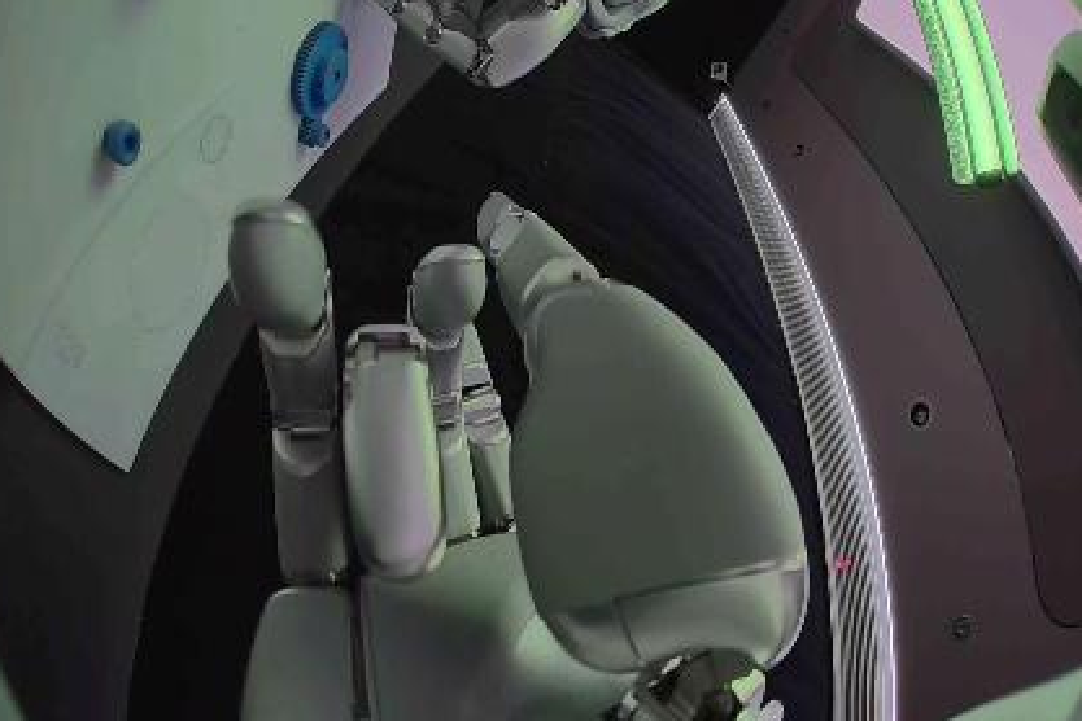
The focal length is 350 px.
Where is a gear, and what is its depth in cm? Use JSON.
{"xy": [317, 68], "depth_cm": 19.7}
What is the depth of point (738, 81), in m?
2.547
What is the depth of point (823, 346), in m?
1.475
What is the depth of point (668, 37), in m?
2.449
